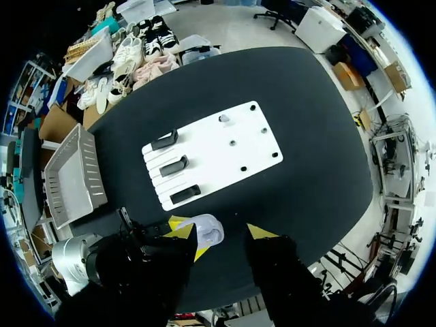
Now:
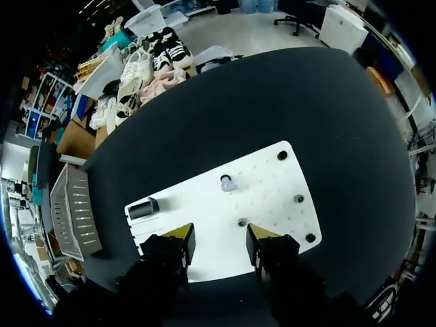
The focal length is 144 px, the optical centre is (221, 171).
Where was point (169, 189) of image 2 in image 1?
[183, 127]
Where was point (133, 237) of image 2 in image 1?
[148, 171]
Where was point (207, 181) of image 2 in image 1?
[209, 121]
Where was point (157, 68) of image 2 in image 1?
[149, 53]
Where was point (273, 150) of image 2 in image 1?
[247, 105]
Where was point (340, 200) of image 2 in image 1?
[292, 136]
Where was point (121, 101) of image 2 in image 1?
[117, 79]
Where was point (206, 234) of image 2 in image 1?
[209, 153]
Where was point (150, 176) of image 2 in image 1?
[166, 122]
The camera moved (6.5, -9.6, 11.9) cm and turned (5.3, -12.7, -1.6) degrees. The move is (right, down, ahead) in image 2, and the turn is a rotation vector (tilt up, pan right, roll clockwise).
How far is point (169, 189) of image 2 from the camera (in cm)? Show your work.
Match in image 1: (183, 127)
Lens distortion: small
With the camera's turn undone = (183, 127) rotated by (-5.3, 12.7, 1.6) degrees = (217, 142)
Shift in x = 217 - 169 = 48 px
Pixels from centre = 217 - 221 = -4 px
Depth = (focal length * move right - pixels from centre * move ahead) / shift = (144 * 6.5 - (-4) * 11.9) / 48 = (936 - (-47.6)) / 48 = 983.6 / 48 = 20.5 cm
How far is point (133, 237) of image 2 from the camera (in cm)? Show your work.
Match in image 1: (148, 171)
Lens distortion: too large to triangulate
Estimated depth: about 21.6 cm
